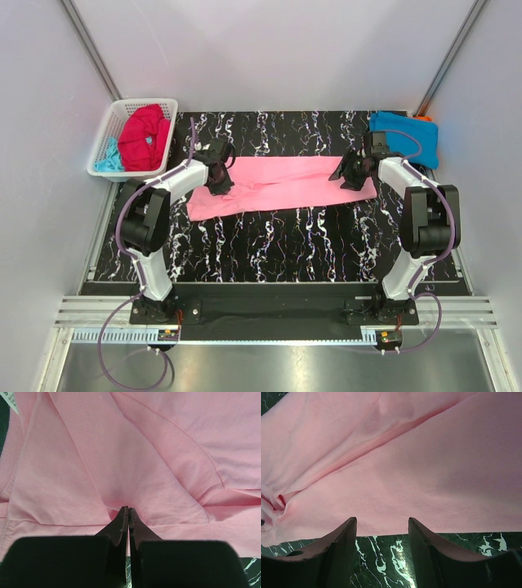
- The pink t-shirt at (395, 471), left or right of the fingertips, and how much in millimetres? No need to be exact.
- 15 mm right
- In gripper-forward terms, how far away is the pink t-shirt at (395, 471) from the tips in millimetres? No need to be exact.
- approximately 60 mm
